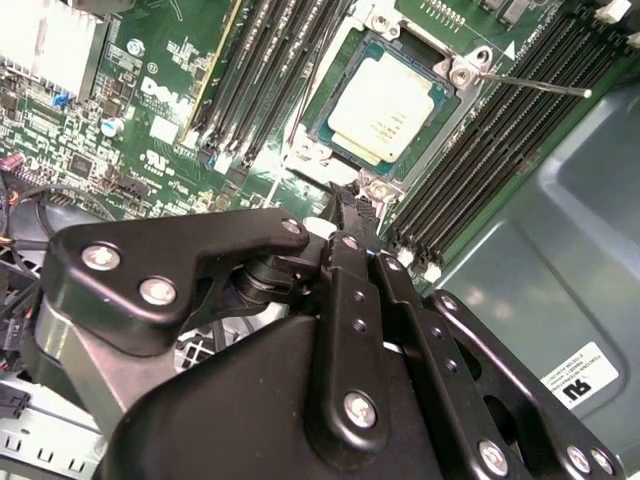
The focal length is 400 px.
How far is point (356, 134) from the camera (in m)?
0.203
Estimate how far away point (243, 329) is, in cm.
30.2
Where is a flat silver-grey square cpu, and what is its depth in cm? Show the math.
Pixel: (385, 109)
Endpoints: (345, 87), (417, 133)
Size in the image = sqrt((417 - 345)^2 + (133 - 87)^2) = 85 px
True size ≈ 4.3 cm
Depth = focal length * true size / size in the image = 400 * 4.3 / 85 = 20.2 cm
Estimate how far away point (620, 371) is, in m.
0.130
